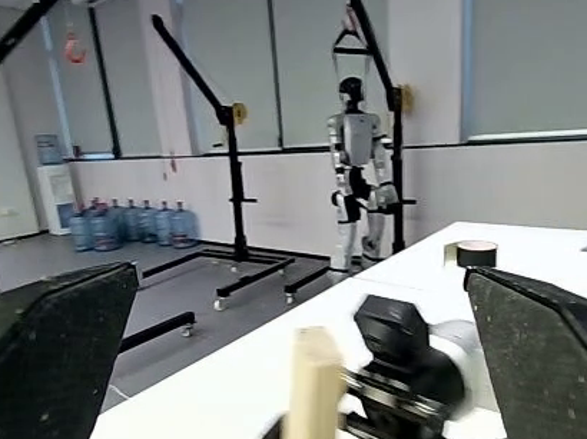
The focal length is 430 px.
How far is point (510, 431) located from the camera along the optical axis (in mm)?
76

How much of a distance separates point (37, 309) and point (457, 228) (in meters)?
1.433

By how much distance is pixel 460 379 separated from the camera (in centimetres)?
27.2

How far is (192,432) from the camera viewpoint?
0.512m

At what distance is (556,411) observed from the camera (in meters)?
0.063

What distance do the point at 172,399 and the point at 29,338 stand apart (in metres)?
0.577

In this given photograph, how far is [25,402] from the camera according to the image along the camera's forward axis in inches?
2.39

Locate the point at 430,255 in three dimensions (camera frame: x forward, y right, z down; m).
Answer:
(1.123, 0.360, 0.095)

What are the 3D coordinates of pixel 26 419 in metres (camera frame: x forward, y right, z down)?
(0.061, -0.037, 0.028)

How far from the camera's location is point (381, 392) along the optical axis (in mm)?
241

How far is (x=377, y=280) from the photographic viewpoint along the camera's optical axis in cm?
95.2

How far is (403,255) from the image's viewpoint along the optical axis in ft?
3.742

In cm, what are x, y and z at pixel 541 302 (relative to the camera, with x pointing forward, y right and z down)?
(6.9, 4.0, 1.4)

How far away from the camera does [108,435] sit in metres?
0.518

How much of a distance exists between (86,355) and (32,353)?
15 mm
